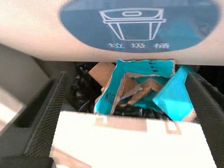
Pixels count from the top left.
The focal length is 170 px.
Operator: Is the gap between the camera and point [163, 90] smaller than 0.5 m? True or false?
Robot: true
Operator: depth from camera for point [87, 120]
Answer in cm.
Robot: Point [87, 120] appears at a camera distance of 21.3 cm.
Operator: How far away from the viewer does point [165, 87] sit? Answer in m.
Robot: From the viewpoint of this photo, point [165, 87] is 0.211 m away.
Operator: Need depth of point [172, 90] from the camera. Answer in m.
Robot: In this image, the depth of point [172, 90] is roughly 0.210 m.
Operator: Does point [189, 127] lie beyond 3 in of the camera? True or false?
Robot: true
